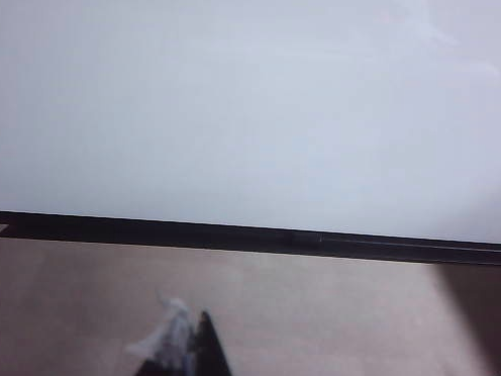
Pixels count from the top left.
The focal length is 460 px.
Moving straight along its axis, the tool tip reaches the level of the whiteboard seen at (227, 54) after 352 mm.
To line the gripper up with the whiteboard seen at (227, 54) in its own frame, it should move 2 mm to the left and 53 mm down.
